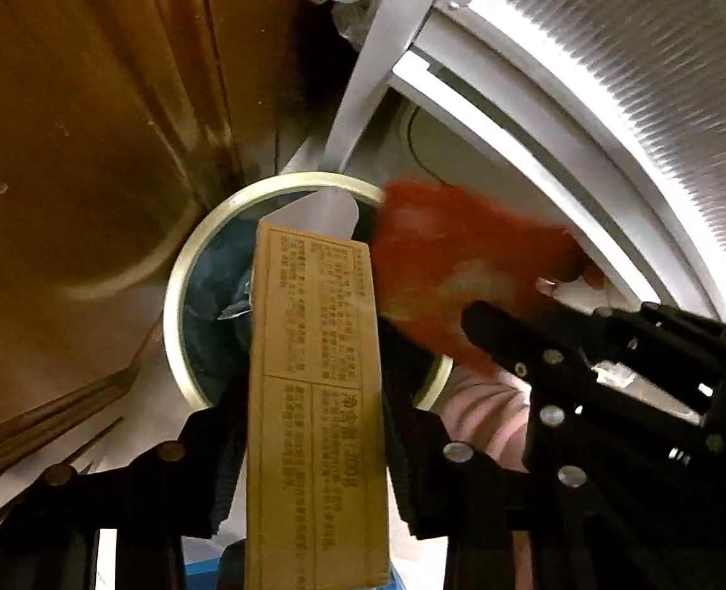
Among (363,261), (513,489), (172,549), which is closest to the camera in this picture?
(172,549)

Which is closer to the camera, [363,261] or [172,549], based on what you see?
[172,549]

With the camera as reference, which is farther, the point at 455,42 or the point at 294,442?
the point at 455,42

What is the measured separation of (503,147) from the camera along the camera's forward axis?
15.2cm

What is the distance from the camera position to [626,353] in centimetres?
13.5

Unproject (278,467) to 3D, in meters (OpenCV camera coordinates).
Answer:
(-0.019, 0.041, 0.086)

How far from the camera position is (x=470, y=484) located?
6.7 cm

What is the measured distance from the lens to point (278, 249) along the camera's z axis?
113mm

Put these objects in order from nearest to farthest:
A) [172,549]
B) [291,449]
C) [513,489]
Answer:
[172,549]
[513,489]
[291,449]

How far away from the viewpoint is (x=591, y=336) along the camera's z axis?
144mm

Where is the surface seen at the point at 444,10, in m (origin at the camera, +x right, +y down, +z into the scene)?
(0.033, -0.101, 0.112)

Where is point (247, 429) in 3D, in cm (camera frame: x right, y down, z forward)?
(-2.8, 3.4, 9.1)

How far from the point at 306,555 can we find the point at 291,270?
77 millimetres

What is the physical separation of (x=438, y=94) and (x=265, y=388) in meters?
0.130

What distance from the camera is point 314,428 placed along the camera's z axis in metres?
0.094

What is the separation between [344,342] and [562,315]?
100mm

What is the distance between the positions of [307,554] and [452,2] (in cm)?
17.2

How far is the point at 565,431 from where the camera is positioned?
90mm

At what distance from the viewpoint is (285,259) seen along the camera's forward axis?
0.112m

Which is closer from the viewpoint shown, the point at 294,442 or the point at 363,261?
the point at 294,442

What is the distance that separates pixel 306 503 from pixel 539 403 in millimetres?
71

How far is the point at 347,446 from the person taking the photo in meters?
0.095

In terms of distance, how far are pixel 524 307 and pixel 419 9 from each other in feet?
0.408
